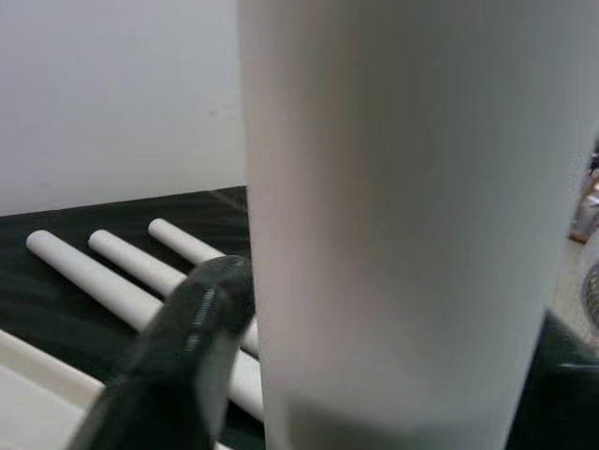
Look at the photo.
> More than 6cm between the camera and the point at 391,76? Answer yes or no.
no
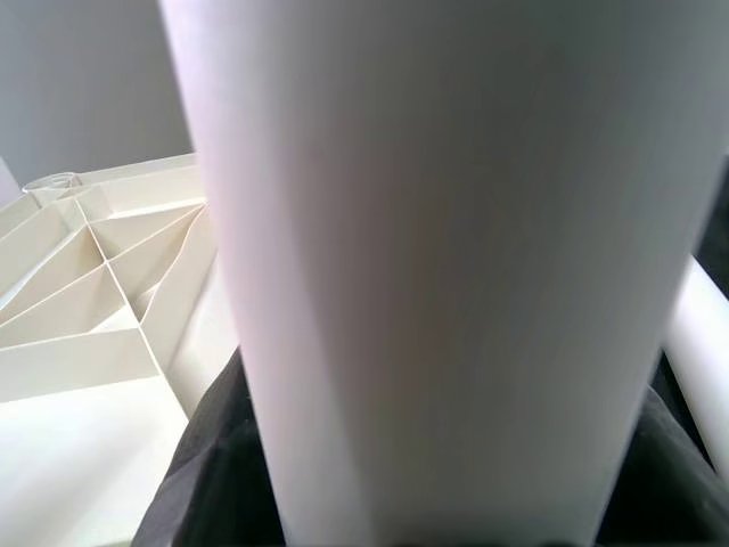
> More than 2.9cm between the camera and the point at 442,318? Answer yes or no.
yes
